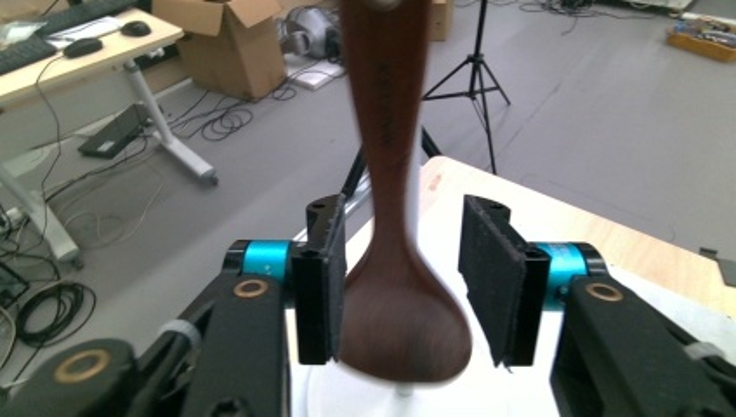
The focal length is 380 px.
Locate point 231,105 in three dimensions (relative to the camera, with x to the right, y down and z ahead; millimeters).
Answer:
(-758, -574, 2085)

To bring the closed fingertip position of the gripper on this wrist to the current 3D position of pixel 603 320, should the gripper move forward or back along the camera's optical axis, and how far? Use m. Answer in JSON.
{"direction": "back", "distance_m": 0.055}

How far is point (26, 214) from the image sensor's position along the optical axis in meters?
1.555

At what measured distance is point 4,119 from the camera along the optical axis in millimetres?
1328

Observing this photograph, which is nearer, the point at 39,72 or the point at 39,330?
the point at 39,72

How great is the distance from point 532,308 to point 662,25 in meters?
3.301

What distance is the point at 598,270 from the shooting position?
7.8cm

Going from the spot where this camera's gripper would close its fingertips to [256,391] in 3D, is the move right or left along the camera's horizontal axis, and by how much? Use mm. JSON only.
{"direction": "left", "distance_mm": 23}

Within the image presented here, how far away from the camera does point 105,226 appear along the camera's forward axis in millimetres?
1497

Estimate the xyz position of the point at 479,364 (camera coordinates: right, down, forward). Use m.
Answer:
(0.122, 0.170, 0.412)

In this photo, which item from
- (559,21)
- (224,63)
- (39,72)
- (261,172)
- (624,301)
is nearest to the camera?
(624,301)

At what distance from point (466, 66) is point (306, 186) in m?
1.175

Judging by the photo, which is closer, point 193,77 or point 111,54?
point 111,54

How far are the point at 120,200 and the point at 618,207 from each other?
2.008 meters

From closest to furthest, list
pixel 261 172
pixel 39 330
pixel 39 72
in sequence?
pixel 39 72, pixel 39 330, pixel 261 172

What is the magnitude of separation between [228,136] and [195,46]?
1.911 feet

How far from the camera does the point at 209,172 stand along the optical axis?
1.590 meters

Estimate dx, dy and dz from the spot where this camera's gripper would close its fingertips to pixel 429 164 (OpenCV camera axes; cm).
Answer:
(10.1, -8.8, 57.0)

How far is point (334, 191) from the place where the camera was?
1548mm

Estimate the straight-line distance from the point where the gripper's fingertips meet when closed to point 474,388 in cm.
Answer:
35.0

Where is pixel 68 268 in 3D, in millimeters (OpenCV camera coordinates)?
(-1089, 217, 1356)

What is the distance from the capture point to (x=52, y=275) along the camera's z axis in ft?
4.385

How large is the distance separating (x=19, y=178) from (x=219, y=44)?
1.126 m

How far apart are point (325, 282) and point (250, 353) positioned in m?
0.025

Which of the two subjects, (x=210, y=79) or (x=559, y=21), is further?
(x=559, y=21)

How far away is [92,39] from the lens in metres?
1.154

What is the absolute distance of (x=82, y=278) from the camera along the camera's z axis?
52.12 inches
